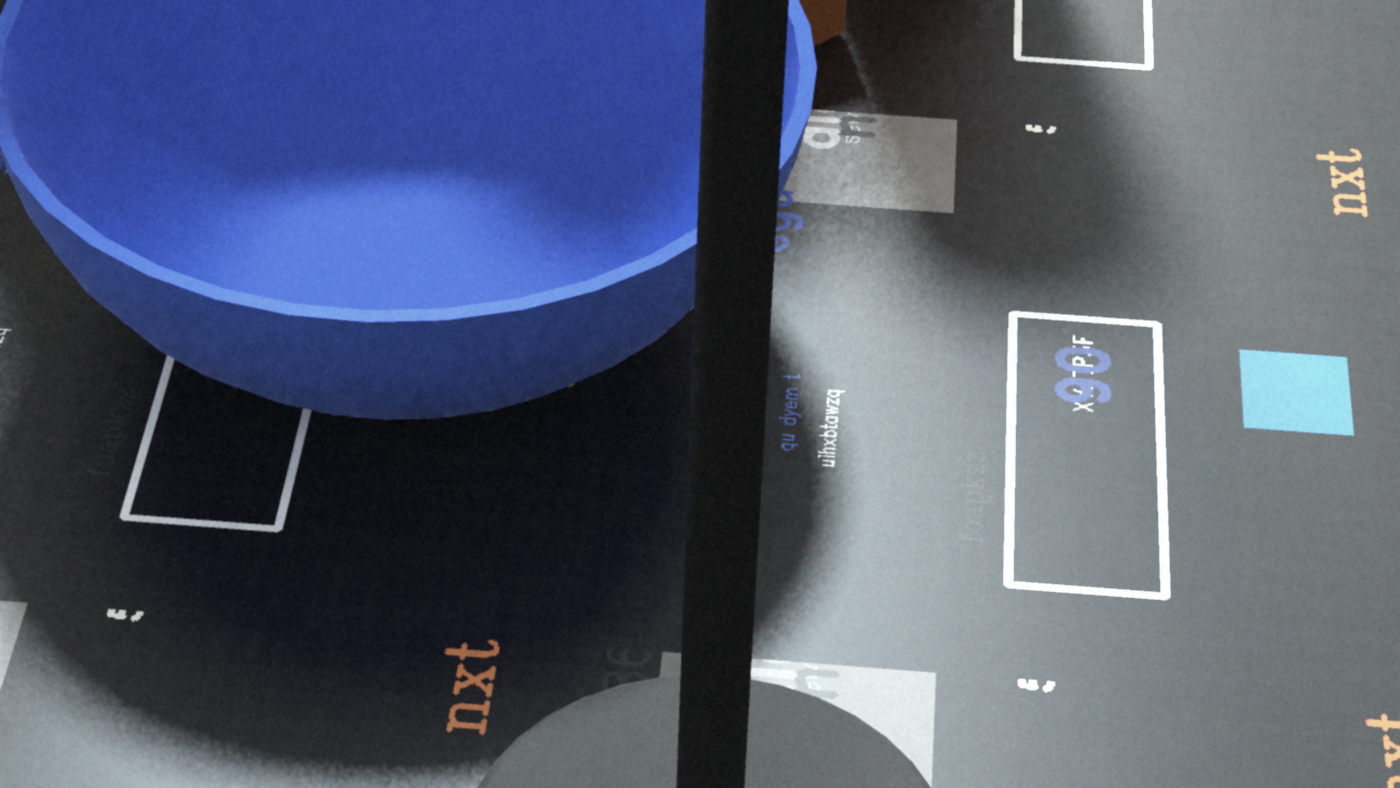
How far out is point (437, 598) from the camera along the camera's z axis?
604 millimetres

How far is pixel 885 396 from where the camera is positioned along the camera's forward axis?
64.7 cm

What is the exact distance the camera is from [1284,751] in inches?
22.96

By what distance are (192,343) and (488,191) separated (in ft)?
0.340

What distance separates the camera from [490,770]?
0.566 m

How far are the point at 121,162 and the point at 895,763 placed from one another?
0.655 ft

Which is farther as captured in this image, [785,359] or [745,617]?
[785,359]

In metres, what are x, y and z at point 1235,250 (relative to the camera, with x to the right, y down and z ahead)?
(0.105, -0.028, 0.682)

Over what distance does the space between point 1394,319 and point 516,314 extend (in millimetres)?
186

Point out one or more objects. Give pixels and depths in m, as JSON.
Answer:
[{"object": "bowl", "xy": [374, 184], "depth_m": 0.683}]

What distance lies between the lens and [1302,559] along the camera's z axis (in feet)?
2.027

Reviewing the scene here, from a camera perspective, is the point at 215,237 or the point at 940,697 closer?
the point at 940,697

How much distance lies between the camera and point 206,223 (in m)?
0.670

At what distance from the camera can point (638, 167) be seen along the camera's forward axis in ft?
2.224

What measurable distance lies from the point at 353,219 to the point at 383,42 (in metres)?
0.042

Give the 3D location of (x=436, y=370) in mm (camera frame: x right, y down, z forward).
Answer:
(-44, -4, 588)

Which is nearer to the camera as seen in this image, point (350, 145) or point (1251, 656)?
point (1251, 656)

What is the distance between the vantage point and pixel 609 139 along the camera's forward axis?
684 mm
